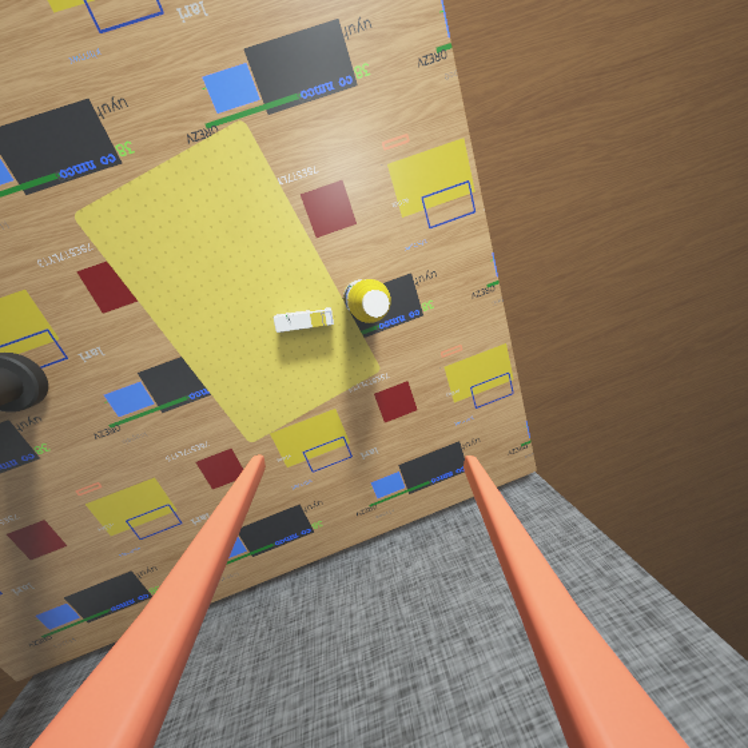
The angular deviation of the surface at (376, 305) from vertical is 90 deg.
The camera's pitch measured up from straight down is 18 deg.
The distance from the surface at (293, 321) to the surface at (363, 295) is 16 centimetres.
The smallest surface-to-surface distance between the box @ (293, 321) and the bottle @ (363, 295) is 2 centimetres.
